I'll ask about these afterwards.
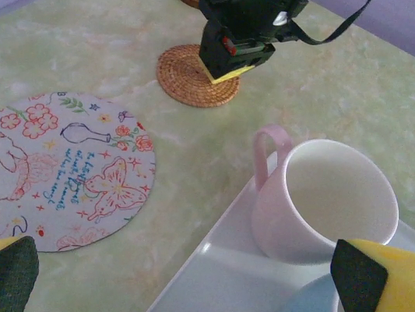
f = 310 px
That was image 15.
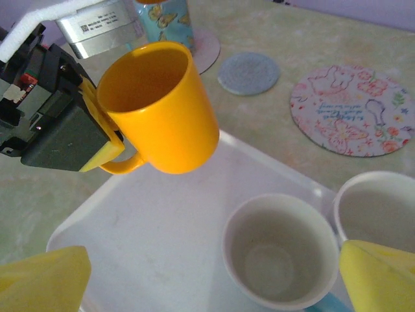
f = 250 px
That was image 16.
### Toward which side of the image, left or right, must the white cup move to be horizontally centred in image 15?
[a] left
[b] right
[a] left

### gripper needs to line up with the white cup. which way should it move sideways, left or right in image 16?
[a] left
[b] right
[b] right

